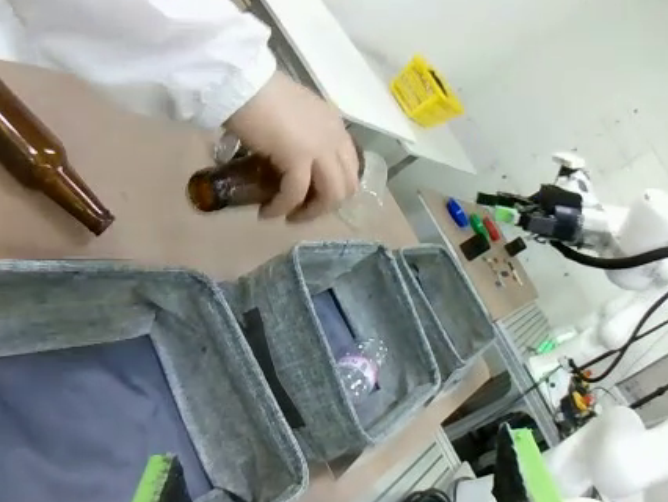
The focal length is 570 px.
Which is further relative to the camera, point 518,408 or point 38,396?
point 518,408

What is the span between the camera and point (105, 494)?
0.382 m

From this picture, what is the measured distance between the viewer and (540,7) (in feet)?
8.796

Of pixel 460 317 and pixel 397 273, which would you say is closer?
pixel 397 273

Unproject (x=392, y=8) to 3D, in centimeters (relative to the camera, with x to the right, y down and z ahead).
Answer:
(24.4, -99.8, 219.2)

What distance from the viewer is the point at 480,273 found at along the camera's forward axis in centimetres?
219.3

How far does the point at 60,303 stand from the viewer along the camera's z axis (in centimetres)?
42.4

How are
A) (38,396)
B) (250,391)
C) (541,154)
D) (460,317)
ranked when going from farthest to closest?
(541,154) > (460,317) > (250,391) > (38,396)

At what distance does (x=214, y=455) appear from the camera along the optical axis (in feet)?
1.571

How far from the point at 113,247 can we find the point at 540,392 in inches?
69.95

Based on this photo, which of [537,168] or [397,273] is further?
[537,168]

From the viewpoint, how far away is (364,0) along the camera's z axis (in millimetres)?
2061

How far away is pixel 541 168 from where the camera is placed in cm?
323.3

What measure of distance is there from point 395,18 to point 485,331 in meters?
1.643

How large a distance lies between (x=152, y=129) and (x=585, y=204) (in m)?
0.692

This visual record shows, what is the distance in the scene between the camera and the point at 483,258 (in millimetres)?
2346

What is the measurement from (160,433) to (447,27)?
2.476 meters

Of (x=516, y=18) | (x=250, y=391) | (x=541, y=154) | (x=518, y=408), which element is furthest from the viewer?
(x=541, y=154)

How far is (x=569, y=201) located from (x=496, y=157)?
2581 millimetres

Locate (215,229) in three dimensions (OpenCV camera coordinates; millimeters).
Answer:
(-142, -27, 676)

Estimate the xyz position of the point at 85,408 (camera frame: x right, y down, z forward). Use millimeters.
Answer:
(-198, 123, 410)

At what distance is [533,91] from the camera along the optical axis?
3208mm

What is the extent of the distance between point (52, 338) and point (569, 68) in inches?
131.88
